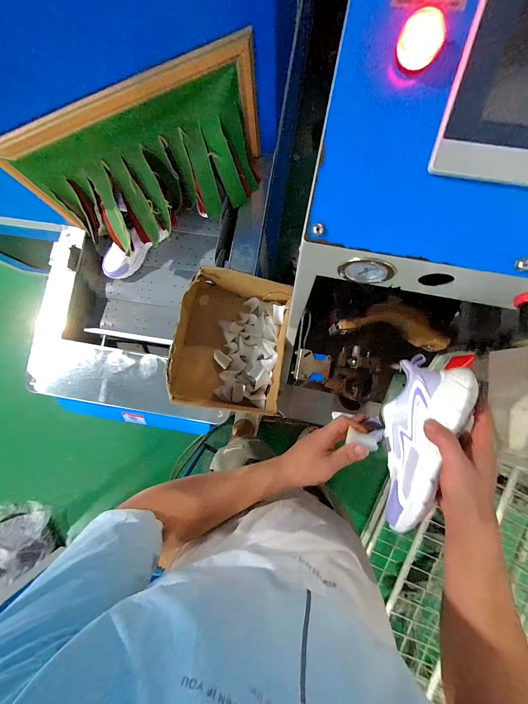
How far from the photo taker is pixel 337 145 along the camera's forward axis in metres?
0.216

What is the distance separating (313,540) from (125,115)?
839 mm

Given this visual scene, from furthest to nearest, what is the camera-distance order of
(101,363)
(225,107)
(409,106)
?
(101,363)
(225,107)
(409,106)

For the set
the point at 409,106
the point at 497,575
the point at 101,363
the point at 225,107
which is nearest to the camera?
the point at 409,106

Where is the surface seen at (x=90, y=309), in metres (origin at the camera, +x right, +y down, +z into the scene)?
(-0.551, -0.134, 0.834)

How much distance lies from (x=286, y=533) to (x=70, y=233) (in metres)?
0.993

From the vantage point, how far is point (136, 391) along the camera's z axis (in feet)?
2.329

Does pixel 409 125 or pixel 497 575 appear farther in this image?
pixel 497 575

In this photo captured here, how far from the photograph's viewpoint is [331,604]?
0.931 feet

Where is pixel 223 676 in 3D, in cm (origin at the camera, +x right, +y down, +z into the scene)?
(-2.7, 21.7, 17.6)

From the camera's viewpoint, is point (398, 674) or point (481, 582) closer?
point (398, 674)

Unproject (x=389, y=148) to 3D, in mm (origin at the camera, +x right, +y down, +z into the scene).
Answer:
(104, -169, 218)

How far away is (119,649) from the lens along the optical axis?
6.86 inches

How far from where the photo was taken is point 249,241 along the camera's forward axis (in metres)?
0.756

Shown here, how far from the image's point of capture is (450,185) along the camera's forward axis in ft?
0.719

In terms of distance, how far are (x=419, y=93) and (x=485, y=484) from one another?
401 mm

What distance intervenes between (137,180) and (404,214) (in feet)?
2.196

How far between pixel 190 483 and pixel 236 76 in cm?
80.0

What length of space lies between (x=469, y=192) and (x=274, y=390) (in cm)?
49.9

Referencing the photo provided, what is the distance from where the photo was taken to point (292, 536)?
1.111 ft

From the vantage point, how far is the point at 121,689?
15.7 cm

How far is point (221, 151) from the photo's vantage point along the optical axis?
2.185ft

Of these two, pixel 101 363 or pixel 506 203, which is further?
pixel 101 363
